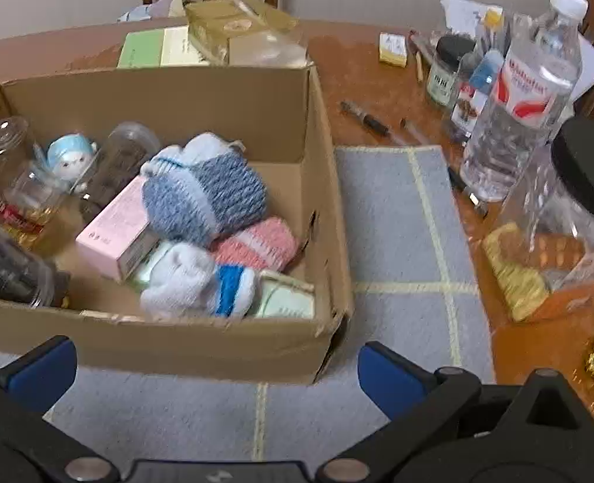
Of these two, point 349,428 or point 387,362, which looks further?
point 349,428

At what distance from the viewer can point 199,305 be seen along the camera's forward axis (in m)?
0.247

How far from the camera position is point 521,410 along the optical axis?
0.241ft

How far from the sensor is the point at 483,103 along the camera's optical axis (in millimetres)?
402

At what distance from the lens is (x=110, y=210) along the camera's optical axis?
30.1 centimetres

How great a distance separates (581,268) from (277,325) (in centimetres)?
22.5

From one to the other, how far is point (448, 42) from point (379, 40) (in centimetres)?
16.3

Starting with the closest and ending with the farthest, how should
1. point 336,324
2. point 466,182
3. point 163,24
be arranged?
1. point 336,324
2. point 466,182
3. point 163,24

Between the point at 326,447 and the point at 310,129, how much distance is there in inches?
9.39

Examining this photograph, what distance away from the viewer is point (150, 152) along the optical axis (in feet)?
1.168

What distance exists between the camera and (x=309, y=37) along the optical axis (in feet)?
1.900

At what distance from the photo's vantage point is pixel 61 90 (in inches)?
12.77

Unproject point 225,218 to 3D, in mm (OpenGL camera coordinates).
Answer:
(-49, 16, -296)

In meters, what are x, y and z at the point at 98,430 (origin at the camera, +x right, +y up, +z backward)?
(-0.128, -0.128, -0.251)

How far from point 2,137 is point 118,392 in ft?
0.724

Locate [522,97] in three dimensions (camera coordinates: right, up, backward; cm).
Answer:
(19.4, 11.7, -31.8)

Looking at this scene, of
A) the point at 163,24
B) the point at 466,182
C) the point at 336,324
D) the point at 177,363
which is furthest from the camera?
the point at 163,24

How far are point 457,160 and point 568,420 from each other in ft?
1.348

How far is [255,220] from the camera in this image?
31.8 cm

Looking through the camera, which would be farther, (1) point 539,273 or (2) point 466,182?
(2) point 466,182

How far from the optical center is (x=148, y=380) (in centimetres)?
27.7

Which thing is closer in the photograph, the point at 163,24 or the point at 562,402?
the point at 562,402

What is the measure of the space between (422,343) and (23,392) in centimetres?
28.1
